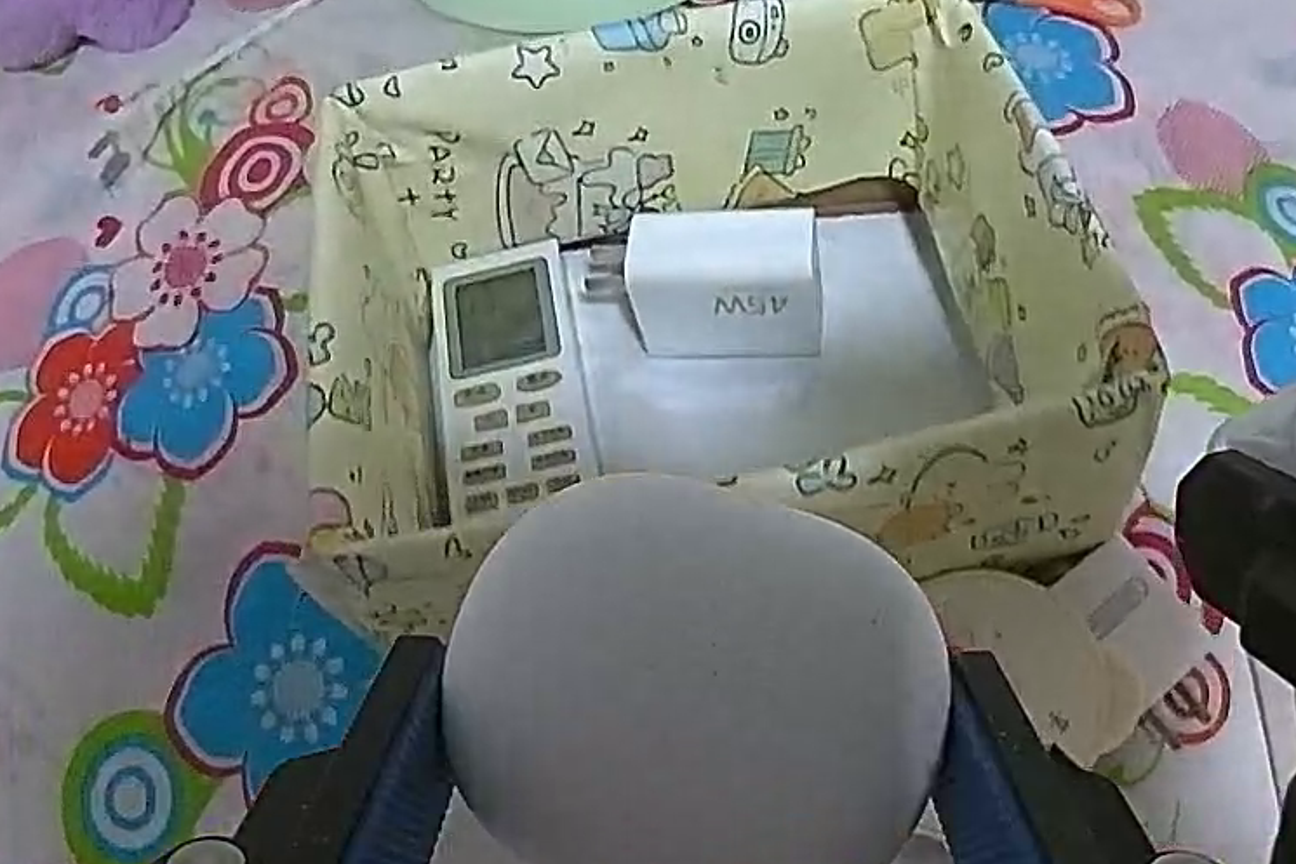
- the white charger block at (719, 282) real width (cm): 5.8
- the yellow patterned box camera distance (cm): 32.4
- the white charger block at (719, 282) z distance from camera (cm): 31.3
